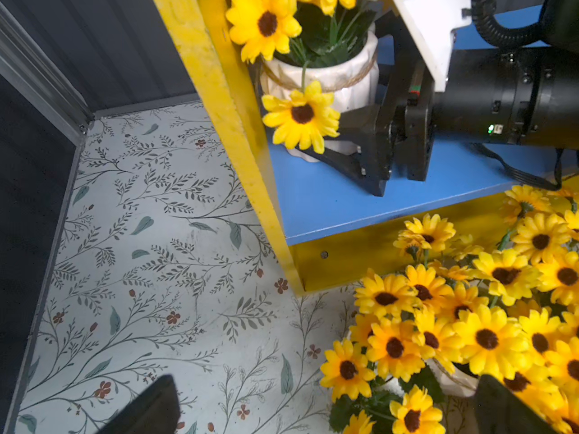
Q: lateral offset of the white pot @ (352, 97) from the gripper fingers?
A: About 1.9 cm to the right.
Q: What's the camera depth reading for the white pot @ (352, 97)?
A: Somewhere near 20.1 cm.
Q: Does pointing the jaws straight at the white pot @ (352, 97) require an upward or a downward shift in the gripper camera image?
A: Nudge it up.
